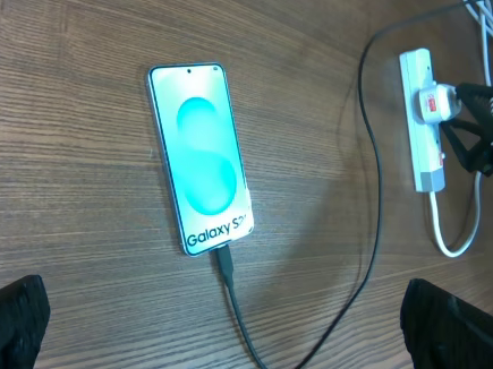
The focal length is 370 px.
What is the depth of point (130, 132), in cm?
26.1
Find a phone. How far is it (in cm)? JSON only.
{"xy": [188, 86], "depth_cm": 28.3}
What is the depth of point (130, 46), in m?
0.264
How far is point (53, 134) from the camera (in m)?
0.229
